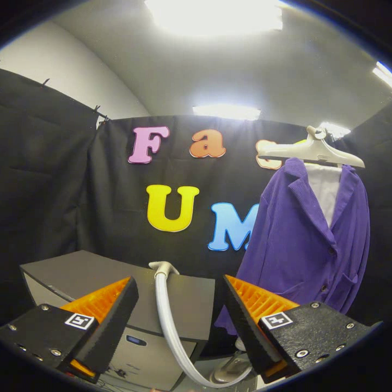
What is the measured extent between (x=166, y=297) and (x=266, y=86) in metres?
2.64

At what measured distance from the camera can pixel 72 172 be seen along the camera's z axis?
37.39 inches

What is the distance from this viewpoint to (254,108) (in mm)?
2397

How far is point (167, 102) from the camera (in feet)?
8.03

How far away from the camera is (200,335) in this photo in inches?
8.51

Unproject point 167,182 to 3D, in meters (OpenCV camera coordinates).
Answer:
(-0.172, -0.092, 1.046)

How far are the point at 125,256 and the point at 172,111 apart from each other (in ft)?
9.06

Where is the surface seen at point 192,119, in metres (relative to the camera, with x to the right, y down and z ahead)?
(-0.010, -0.607, 1.133)

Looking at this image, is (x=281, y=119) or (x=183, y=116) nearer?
(x=183, y=116)

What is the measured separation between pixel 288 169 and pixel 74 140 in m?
1.23

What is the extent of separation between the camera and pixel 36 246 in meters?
0.65

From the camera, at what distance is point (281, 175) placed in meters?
0.43

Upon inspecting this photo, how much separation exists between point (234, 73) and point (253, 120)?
4.154 feet

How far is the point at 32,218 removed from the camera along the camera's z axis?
2.151 feet

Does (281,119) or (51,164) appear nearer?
(51,164)

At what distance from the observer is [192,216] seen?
3.286 ft

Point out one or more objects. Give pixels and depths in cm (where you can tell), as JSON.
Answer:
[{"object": "purple jacket", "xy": [310, 245], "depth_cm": 36.6}, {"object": "pale hanger", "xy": [315, 152]}]
